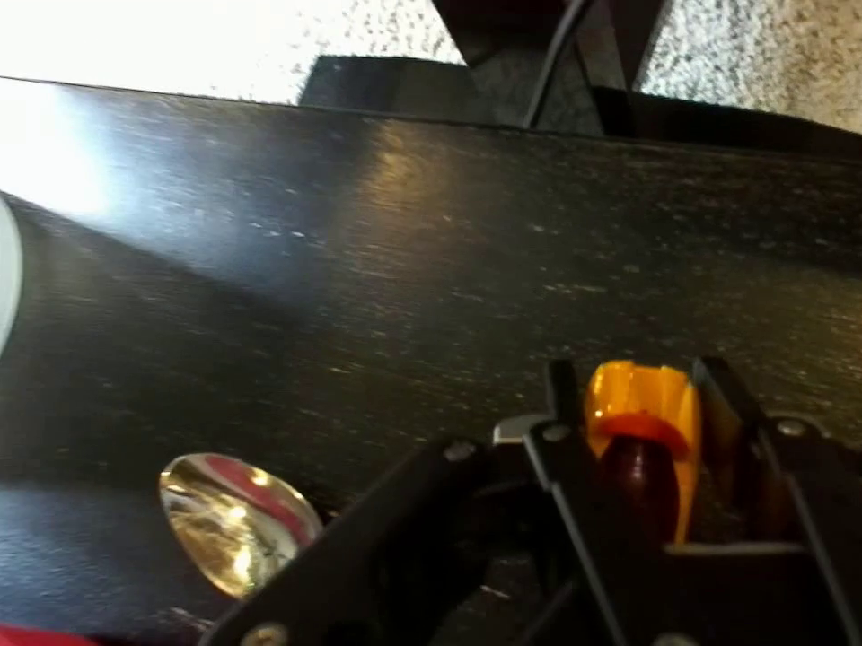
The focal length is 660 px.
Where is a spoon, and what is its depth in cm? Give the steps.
Position in the image: (237, 525)
Edge pixels: (185, 550), (272, 475)
Apparent size = sqrt((272 - 185)**2 + (550 - 475)**2) = 115 px
Physical size ~ 4.1 cm
Distance from the camera = focal length * physical size / apparent size = 660 * 4.1 / 115 = 23.5 cm
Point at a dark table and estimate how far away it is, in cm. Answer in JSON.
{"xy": [443, 269], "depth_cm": 25.9}
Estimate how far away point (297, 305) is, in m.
0.274
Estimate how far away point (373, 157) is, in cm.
28.3
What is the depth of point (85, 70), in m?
1.013
